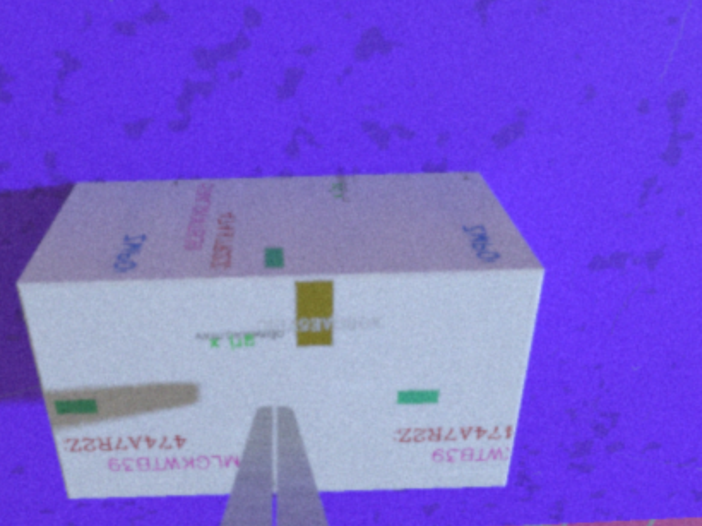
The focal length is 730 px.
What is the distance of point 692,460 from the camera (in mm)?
264

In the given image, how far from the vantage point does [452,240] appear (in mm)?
166

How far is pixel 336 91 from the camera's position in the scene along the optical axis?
19.0cm

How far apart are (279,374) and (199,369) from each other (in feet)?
0.059

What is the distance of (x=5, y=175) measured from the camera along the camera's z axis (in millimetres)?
191

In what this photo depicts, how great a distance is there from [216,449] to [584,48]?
135mm

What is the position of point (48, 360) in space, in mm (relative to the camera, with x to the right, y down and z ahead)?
(-66, 21, 153)

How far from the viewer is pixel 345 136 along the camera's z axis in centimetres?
19.6

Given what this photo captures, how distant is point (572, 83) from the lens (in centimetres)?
19.5

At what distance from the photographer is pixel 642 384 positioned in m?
0.246

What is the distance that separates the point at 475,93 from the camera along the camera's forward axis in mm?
194

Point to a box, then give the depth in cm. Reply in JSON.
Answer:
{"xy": [281, 319], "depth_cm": 15.4}

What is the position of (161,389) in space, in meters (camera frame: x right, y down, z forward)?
(-0.043, 0.029, 0.160)
